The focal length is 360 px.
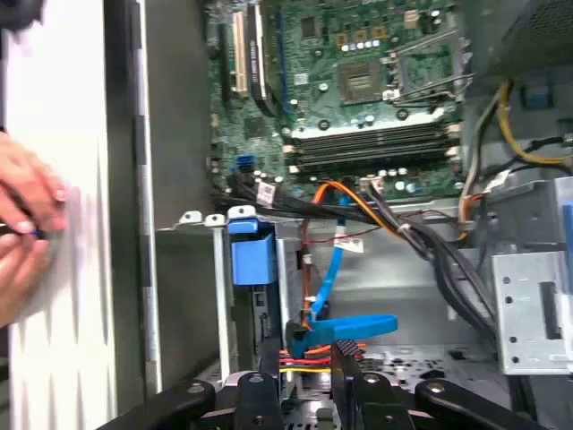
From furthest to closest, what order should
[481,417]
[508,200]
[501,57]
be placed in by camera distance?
[501,57] → [508,200] → [481,417]

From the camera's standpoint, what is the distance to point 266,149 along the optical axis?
34.9 centimetres

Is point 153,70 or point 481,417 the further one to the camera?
point 153,70

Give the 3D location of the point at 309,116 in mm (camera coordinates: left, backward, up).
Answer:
(-24, -347, 100)

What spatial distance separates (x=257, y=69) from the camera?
0.304m

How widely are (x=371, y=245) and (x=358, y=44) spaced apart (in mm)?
196

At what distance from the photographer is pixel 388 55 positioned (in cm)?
33.7

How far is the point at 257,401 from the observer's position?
101 mm

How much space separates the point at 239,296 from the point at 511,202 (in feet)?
0.622

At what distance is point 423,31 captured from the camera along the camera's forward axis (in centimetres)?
33.1

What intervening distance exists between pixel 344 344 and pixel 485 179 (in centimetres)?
25.1

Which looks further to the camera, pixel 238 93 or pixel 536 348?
pixel 238 93

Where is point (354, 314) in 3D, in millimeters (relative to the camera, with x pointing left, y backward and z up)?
(-69, -350, -94)

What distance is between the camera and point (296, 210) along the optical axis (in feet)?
0.972

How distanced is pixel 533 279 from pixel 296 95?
0.837 feet

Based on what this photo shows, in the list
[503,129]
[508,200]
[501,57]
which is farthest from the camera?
[503,129]

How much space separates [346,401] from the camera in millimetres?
112

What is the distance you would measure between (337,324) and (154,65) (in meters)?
0.217

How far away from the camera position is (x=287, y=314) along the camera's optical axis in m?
0.218

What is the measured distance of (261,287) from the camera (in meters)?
0.212

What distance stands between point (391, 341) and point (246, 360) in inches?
7.25

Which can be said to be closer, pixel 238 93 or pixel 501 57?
pixel 501 57

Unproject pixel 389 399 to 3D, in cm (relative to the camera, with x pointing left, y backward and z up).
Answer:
(-3.0, -10.1, -5.2)
